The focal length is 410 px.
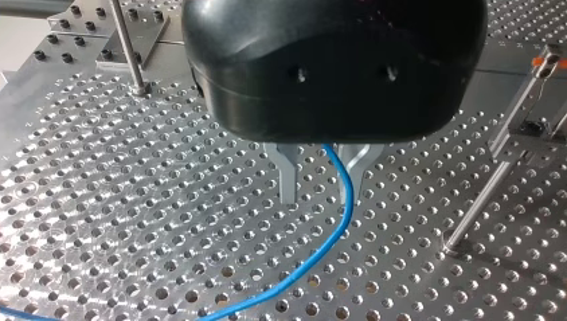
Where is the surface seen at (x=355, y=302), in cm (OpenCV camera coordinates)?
(4.9, 9.7, 27.6)

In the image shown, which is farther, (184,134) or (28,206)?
(184,134)

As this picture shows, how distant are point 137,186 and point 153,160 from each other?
0.028 meters

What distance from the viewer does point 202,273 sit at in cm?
28.8

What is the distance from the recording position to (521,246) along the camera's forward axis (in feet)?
0.994

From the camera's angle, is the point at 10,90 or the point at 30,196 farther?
the point at 10,90

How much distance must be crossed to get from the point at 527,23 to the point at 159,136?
0.457m

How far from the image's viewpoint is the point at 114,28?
0.470 meters

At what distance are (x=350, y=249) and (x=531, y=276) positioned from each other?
0.129 meters

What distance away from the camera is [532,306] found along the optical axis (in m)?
0.272

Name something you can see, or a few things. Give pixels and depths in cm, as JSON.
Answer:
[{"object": "post", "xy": [489, 194], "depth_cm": 24.6}]

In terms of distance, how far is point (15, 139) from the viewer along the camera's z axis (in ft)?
1.185

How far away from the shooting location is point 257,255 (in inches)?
11.49

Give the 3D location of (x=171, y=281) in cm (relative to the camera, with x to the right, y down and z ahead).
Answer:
(-7.7, 8.3, 27.8)

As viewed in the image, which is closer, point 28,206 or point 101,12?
point 28,206

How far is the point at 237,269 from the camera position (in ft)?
0.934

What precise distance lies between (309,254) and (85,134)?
0.226 meters

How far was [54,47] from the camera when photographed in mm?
445
